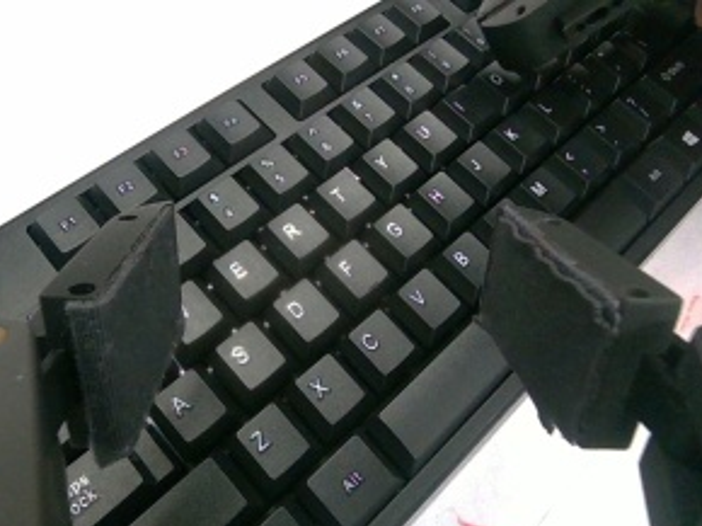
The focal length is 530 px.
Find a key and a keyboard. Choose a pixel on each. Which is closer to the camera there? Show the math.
Key: pixel (352, 486), depth ≈ 12.3 cm
Keyboard: pixel (337, 175), depth ≈ 15.5 cm
Comparison: 12.3 < 15.5
Answer: key
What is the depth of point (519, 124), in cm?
17.1
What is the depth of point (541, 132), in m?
0.17
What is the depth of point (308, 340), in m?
0.13
